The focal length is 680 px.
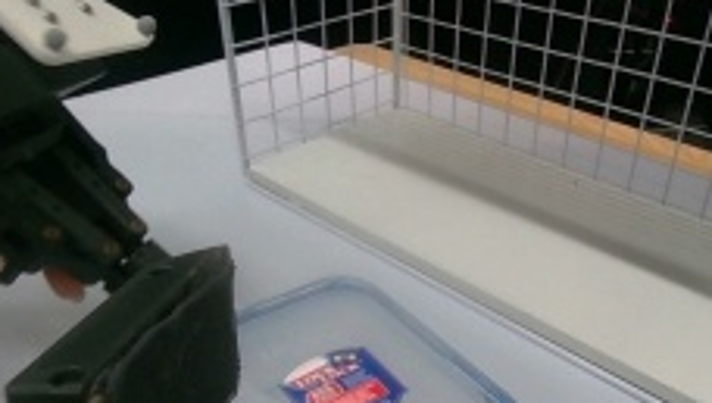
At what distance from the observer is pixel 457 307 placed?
363mm

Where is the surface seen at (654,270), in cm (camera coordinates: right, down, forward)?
(16.6, 3.8, 36.1)

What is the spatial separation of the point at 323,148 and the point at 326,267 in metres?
0.131

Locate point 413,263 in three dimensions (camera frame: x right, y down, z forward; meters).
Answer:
(0.034, 0.037, 0.391)

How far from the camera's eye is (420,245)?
39.5cm

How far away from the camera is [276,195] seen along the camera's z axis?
0.471 meters

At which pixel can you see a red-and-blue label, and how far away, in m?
(335, 385), 0.244 m

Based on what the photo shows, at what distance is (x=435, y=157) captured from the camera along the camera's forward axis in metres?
0.489

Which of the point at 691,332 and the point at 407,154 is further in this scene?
the point at 407,154

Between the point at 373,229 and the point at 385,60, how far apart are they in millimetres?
340

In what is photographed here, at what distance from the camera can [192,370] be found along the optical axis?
8.2cm

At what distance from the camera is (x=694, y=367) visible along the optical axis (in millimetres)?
296

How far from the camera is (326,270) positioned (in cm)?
39.8

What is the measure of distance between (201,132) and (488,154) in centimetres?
23.5

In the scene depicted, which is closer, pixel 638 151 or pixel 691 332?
pixel 691 332

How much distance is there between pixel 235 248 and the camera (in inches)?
16.59

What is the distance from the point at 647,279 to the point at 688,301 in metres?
0.025

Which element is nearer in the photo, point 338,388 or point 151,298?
point 151,298
